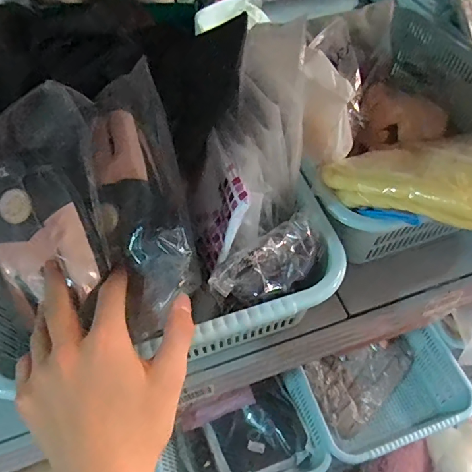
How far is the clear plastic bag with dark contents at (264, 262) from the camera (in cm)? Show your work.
Edge pixels: (220, 296), (317, 232)
Real span: about 10.0 cm
Apparent span = sqrt((317 - 220)^2 + (296 - 232)^2) = 116 px
Focal length: about 430 px
Depth = focal length * real span / apparent span = 430 * 10.0 / 116 = 37.1 cm
